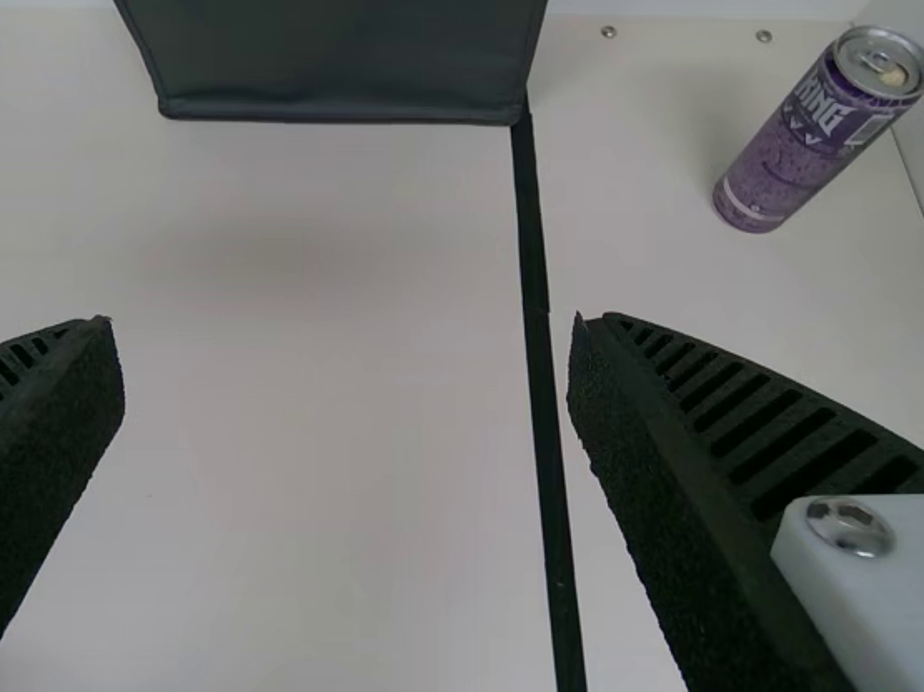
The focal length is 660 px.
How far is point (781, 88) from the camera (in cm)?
56.2
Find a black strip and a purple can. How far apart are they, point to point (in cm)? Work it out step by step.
Black strip: at (538, 345), depth ≈ 46.1 cm
Purple can: at (818, 135), depth ≈ 39.6 cm
Gap across the image ≈ 20.6 cm
Depth gap = 46.1 - 39.6 = 6.5 cm
Total distance = √(gap across the image² + depth gap²) = √(20.6² + 6.5²) = 21.6 cm
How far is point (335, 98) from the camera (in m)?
0.53
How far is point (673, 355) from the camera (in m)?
0.10
